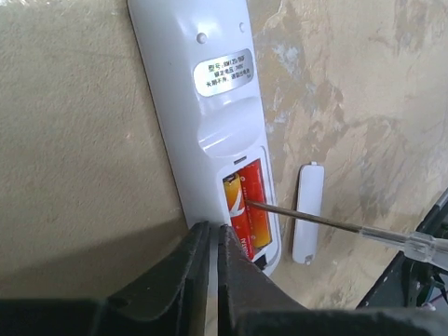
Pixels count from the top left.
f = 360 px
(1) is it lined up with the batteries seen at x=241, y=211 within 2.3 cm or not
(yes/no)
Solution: yes
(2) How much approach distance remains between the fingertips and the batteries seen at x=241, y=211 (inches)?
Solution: Close to 0.4 in.
